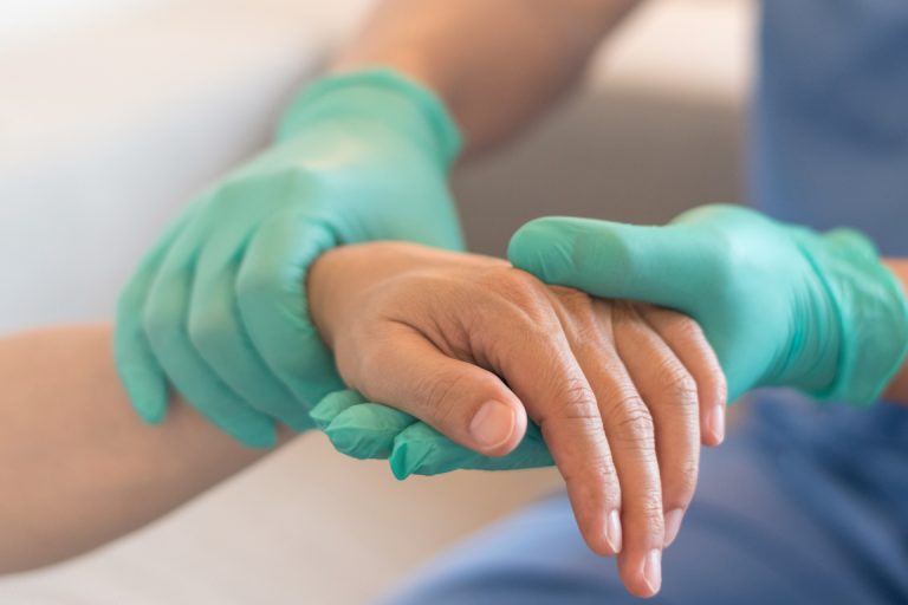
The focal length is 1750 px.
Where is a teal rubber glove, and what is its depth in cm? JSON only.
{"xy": [271, 247], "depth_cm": 65.5}
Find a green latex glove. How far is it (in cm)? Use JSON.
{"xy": [711, 281], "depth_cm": 60.2}
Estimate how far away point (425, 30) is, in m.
0.91
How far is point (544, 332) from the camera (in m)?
0.55
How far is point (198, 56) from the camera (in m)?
0.94
